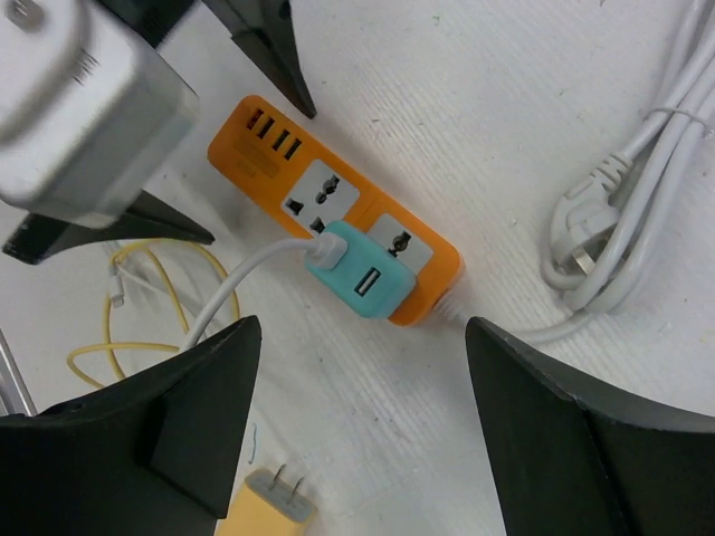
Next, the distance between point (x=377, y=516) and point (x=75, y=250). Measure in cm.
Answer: Approximately 27cm.
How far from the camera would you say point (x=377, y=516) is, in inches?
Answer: 9in or so.
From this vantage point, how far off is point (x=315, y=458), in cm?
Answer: Approximately 25cm.
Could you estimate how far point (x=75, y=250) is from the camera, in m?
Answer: 0.31m, roughly.
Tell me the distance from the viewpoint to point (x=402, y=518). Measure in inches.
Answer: 9in or so.
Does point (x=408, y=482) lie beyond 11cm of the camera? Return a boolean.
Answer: true
